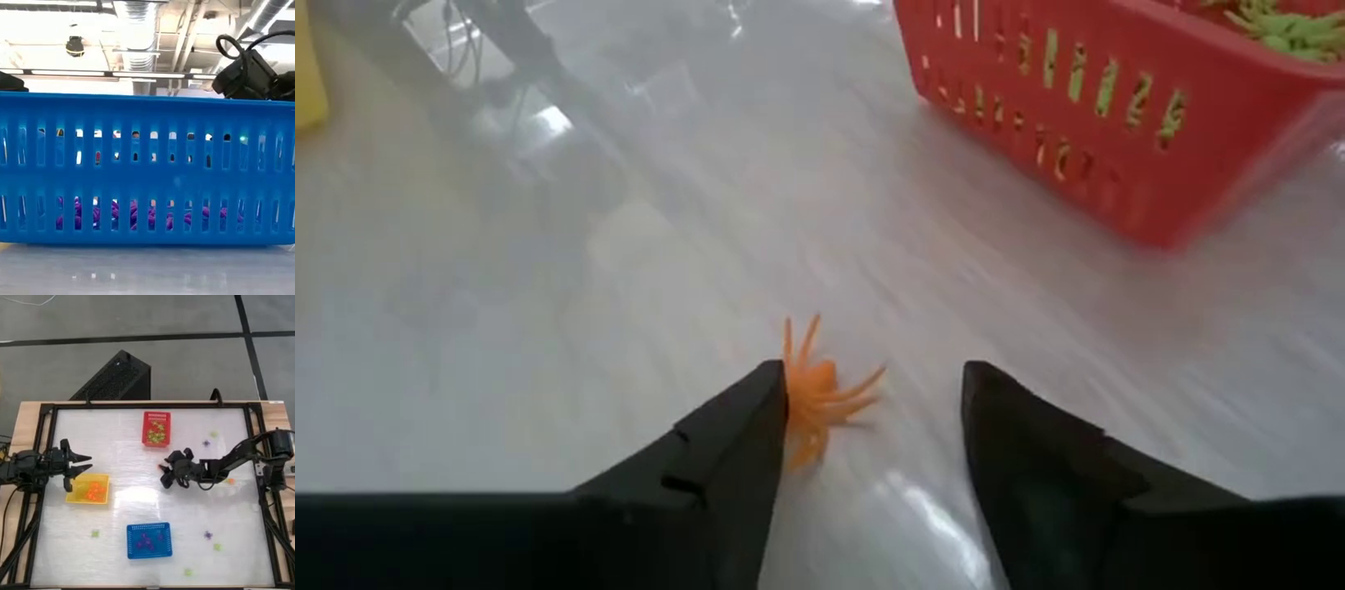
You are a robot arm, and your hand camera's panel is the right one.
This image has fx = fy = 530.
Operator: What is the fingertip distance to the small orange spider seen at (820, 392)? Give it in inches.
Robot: 0.6
